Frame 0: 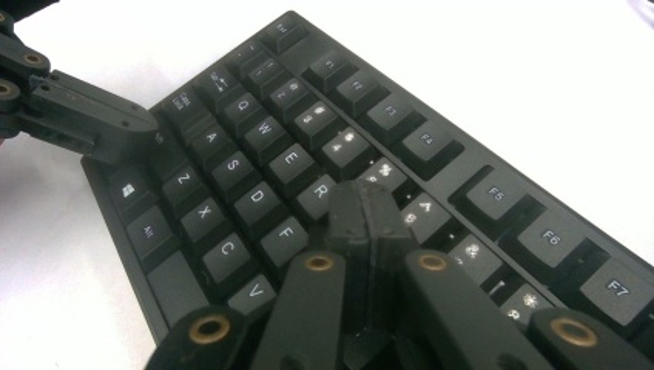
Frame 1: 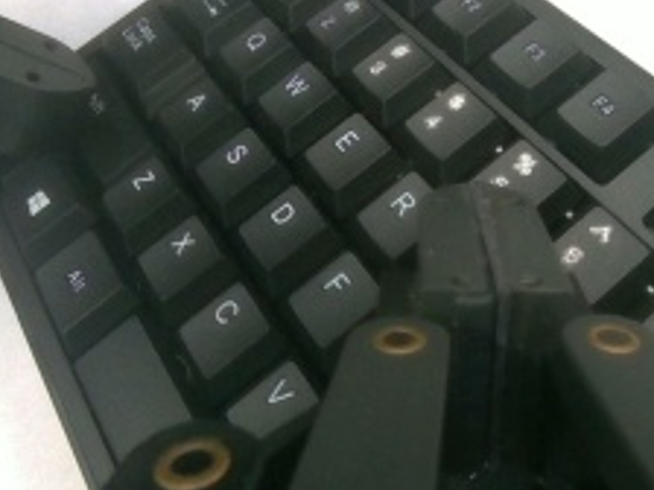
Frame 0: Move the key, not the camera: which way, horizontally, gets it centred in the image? Right
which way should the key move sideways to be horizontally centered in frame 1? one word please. Right
